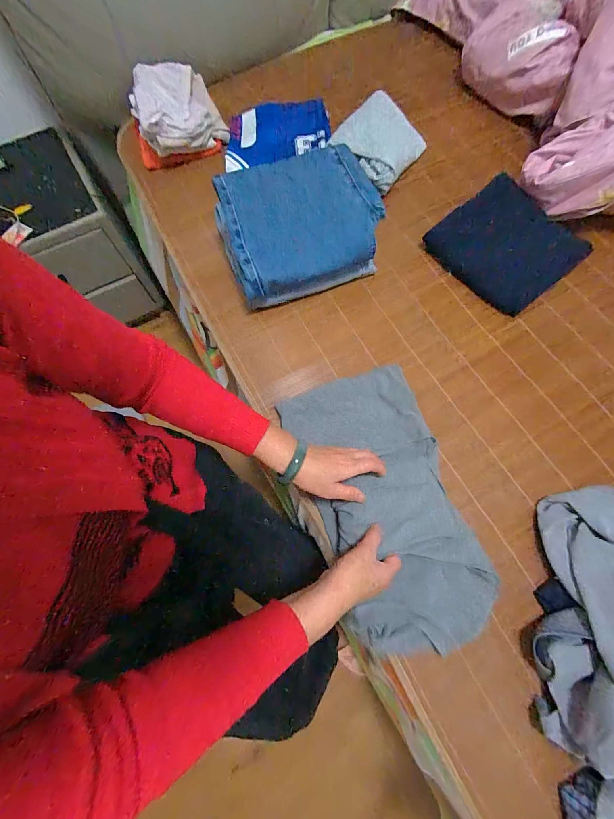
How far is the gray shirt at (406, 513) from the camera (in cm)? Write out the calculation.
Opposite edges: (325, 382), (443, 655)
Physical size ≈ 43.9 cm
Size in pixels = sqrt((443 - 325)^2 + (655 - 382)^2) = 297 px
Focal length ≈ 320 px
Depth = focal length * physical size / size in pixels = 320 * 43.9 / 297 = 47.3 cm
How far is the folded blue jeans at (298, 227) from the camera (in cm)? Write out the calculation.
Opposite edges: (223, 246), (382, 200)
Physical size ≈ 30.5 cm
Size in pixels = sqrt((382 - 223)^2 + (246 - 200)^2) = 166 px
Depth = focal length * physical size / size in pixels = 320 * 30.5 / 166 = 58.8 cm
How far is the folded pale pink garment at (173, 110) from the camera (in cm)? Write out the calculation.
Opposite edges: (130, 111), (219, 111)
Physical size ≈ 19.5 cm
Size in pixels = 219 - 130 = 89 px
Depth = focal length * physical size / size in pixels = 320 * 19.5 / 89 = 70.1 cm
